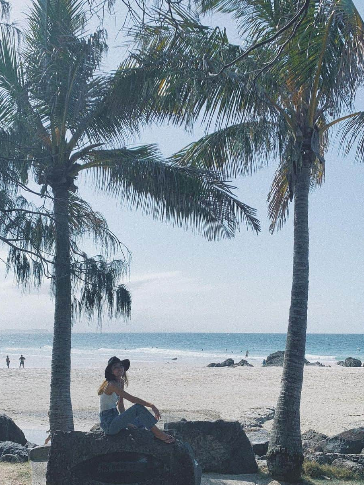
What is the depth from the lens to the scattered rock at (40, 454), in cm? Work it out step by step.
Edges: (28, 453), (49, 453)
Physical span across the view ≈ 31.3 cm
Span in pixels = 49 − 28 = 21 px
Focal length ≈ 490 px
Depth = focal length × physical span ÷ span in pixels = 490 × 31.3 ÷ 21 = 730.3 cm
